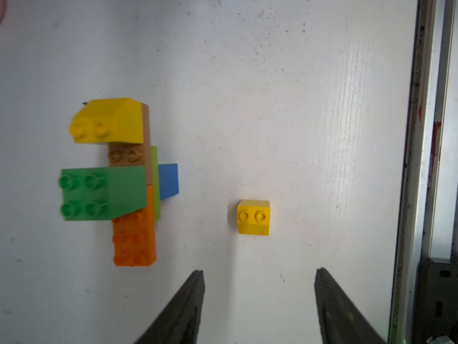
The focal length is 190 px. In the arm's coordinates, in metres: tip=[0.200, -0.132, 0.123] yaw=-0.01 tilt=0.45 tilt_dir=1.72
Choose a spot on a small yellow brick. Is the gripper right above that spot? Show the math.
Small yellow brick: pixel (253, 218)
Going straight down, the gripper lands at: (264, 223)
Gap right in the image ≈ -0.010 m
Gap up in the image ≈ 0.004 m
Image right, in the arm's axes = (cos(yaw), sin(yaw)) = (cos(-0.01), sin(-0.01)) = (1.000, -0.010)
Image up, in the arm's axes = (-sin(yaw), cos(yaw)) = (0.010, 1.000)
Move = gap right × image right + gap up × image up = -0.010 × (1.000, -0.010) + 0.004 × (0.010, 1.000) = (-0.010, 0.004) m
New position = tip + move = (0.200, -0.132) + (-0.010, 0.004) = (0.190, -0.128) m
Distance to move = √((-0.010)² + 0.004²) = 0.011 m
Lined up (within 0.02 m)? 0.011 < 0.02, so yes
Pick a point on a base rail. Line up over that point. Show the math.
Base rail: pixel (446, 148)
Going straight down, the gripper lands at: (264, 223)
Gap right in the image ≈ 0.184 m
Gap up in the image ≈ 0.066 m
Image right, in the arm's axes = (cos(yaw), sin(yaw)) = (cos(-0.01), sin(-0.01)) = (1.000, -0.010)
Image up, in the arm's axes = (-sin(yaw), cos(yaw)) = (0.010, 1.000)
Move = gap right × image right + gap up × image up = 0.184 × (1.000, -0.010) + 0.066 × (0.010, 1.000) = (0.185, 0.064) m
New position = tip + move = (0.200, -0.132) + (0.185, 0.064) = (0.385, -0.068) m
Distance to move = √(0.185² + 0.064²) = 0.196 m
Lined up before moving (within 0.02 m)? 0.196 ≥ 0.02, so no
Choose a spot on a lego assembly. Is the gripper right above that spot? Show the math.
Lego assembly: pixel (116, 178)
Going straight down, the gripper lands at: (264, 223)
Gap right in the image ≈ -0.096 m
Gap up in the image ≈ 0.043 m
Image right, in the arm's axes = (cos(yaw), sin(yaw)) = (cos(-0.01), sin(-0.01)) = (1.000, -0.010)
Image up, in the arm's axes = (-sin(yaw), cos(yaw)) = (0.010, 1.000)
Move = gap right × image right + gap up × image up = -0.096 × (1.000, -0.010) + 0.043 × (0.010, 1.000) = (-0.096, 0.044) m
New position = tip + move = (0.200, -0.132) + (-0.096, 0.044) = (0.104, -0.088) m
Distance to move = √((-0.096)² + 0.044²) = 0.106 m
Lined up (within 0.02 m)? 0.106 ≥ 0.02, so no
